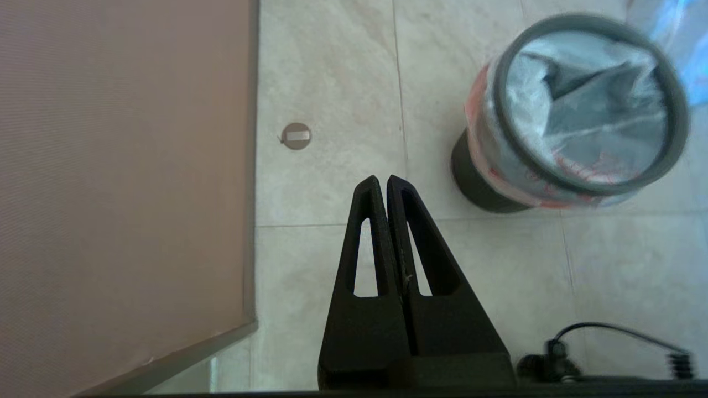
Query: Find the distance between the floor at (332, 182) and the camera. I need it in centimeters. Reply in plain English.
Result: Looks like 70.7cm.
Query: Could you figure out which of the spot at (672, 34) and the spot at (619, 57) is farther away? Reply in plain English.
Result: It would be the spot at (672, 34).
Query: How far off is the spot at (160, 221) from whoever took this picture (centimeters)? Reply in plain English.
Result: Somewhere near 35.3cm.
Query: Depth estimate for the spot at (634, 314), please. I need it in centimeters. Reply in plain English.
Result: I'd say 67.6cm.
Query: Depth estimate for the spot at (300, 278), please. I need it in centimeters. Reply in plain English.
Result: 66.4cm or so.
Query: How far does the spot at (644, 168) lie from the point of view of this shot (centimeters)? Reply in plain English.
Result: Looks like 45.1cm.
